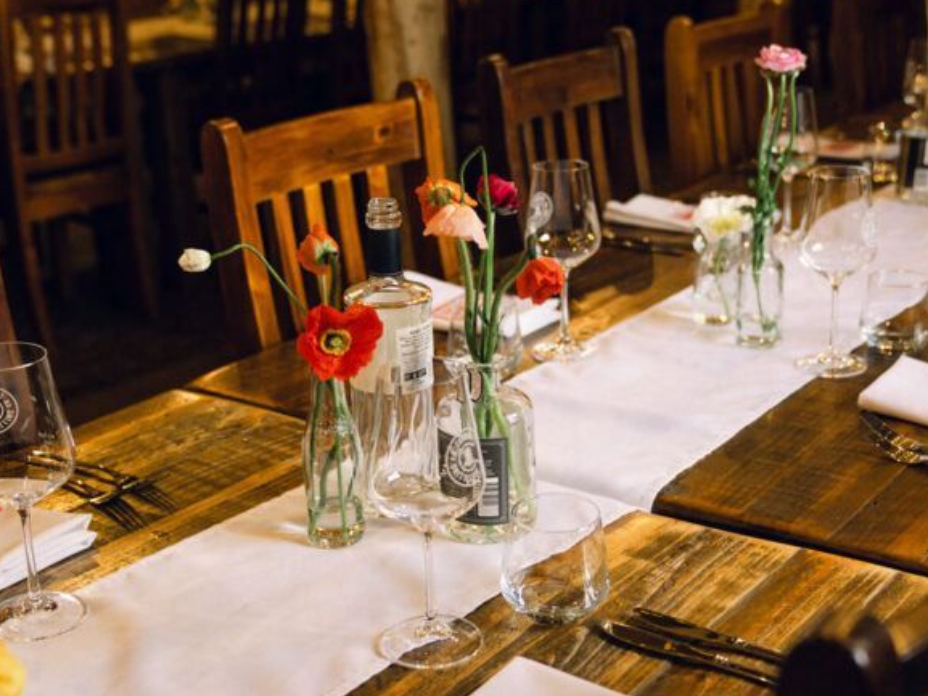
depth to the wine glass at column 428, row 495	152 cm
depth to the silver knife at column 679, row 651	149 cm
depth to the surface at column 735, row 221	205 cm
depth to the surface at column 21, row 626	155 cm
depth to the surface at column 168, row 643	152 cm
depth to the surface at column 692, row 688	145 cm
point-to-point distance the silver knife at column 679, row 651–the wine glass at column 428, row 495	20 cm
